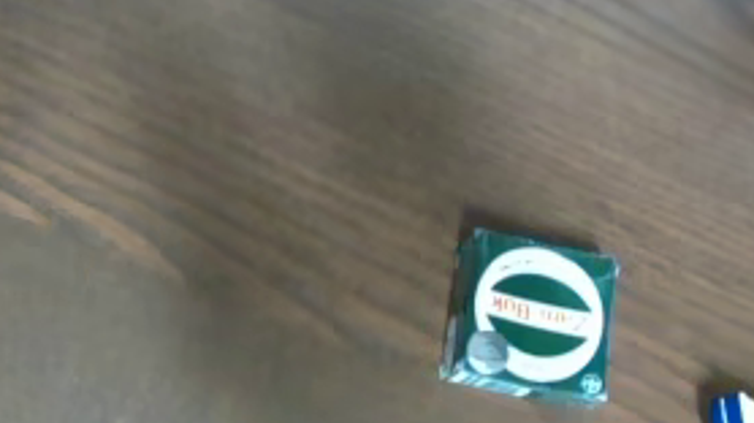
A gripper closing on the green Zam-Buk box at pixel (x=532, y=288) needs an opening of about 6.5 cm.
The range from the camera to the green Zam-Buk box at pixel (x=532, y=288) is 36.6 cm.
